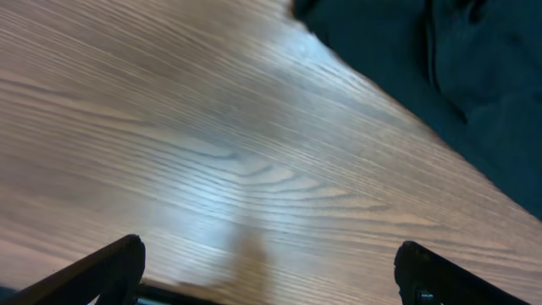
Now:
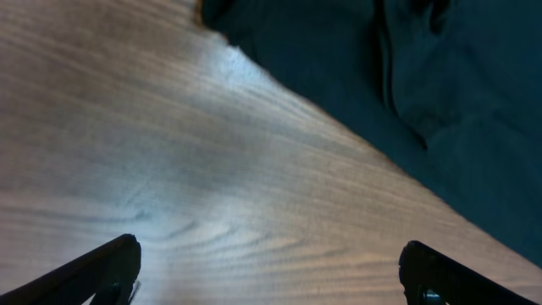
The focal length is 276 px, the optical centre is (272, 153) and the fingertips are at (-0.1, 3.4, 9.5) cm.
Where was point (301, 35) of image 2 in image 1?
[363, 25]
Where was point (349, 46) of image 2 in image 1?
[401, 34]
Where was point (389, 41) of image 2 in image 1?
[434, 29]
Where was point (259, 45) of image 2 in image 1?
[331, 33]
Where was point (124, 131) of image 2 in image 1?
[230, 92]
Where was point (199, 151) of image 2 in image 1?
[279, 111]
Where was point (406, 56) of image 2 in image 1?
[448, 42]
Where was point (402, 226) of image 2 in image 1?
[442, 194]
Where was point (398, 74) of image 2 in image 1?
[442, 57]
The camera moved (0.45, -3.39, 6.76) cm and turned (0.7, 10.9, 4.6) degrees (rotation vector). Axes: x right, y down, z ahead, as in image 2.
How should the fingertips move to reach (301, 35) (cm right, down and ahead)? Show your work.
Same point in image 1: (363, 25)
Lens distortion: small
Corrected for the turn = (363, 25) rotated by (-0.7, -10.9, -4.6) degrees = (298, 29)
Parallax in y = 29 - 35 = -6 px, too small to triangulate
Estimated depth ≈ 17.9 cm
Right of the camera = (x - centre x) · depth / focal length = (301 - 272) · 17.9 / 276 = 1.9 cm
Down from the camera = (y - centre y) · depth / focal length = (35 - 153) · 17.9 / 276 = -7.7 cm
Offset = (right, down, depth) - fingertips = (1.9, -7.7, 17.9) - (-0.1, 3.4, 9.5) = (2.0, -11.1, 8.4) cm
Would closing now pinch that exact spot? no
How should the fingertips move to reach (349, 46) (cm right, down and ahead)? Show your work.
Same point in image 1: (401, 34)
Lens distortion: small, but the shift is too small to rely on once the turn is undone
Estimated depth ≈ 18.9 cm
Right of the camera = (x - centre x) · depth / focal length = (349 - 272) · 18.9 / 276 = 5.3 cm
Down from the camera = (y - centre y) · depth / focal length = (46 - 153) · 18.9 / 276 = -7.3 cm
Offset = (right, down, depth) - fingertips = (5.3, -7.3, 18.9) - (-0.1, 3.4, 9.5) = (5.4, -10.7, 9.4) cm
Would closing now pinch that exact spot? no
